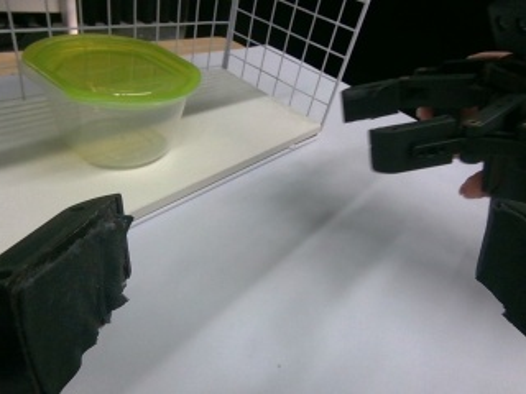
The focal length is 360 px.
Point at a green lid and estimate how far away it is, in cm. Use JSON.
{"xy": [115, 69], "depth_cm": 26.3}
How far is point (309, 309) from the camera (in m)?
0.220
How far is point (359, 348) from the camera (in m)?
0.207
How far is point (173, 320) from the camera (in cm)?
19.2
